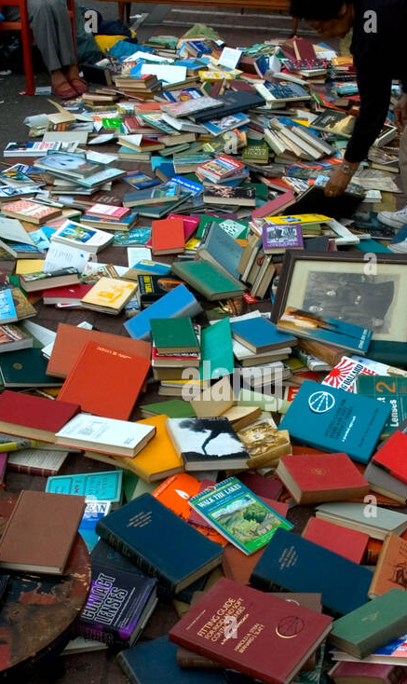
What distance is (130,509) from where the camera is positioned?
2.79 metres

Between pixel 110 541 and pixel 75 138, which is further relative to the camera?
pixel 75 138

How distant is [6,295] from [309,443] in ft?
5.63

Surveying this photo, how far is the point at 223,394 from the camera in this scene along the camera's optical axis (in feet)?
11.5

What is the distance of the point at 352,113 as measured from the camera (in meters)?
6.93

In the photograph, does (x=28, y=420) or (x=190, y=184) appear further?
(x=190, y=184)

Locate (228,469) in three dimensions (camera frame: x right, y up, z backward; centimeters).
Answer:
(9, -48, -311)

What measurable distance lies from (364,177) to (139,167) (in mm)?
1591

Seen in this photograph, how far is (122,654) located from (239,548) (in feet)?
1.79

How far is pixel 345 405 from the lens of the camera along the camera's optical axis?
11.1 feet

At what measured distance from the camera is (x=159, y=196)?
5492mm

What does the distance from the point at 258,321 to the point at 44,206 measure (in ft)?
6.94

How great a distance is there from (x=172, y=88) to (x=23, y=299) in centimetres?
380

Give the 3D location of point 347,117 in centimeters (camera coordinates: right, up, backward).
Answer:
(114, 174, -673)

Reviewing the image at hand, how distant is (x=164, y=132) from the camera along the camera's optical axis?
21.1 feet

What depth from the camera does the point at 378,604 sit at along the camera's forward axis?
2.37 meters

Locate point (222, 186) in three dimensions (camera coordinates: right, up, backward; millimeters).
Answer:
(125, 1000, -5577)

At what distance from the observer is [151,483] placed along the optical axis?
10.2 feet

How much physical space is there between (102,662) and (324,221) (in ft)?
10.4

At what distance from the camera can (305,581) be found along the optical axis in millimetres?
2539

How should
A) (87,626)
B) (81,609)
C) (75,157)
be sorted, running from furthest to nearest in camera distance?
1. (75,157)
2. (87,626)
3. (81,609)

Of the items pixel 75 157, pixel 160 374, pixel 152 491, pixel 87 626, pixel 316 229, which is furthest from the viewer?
pixel 75 157
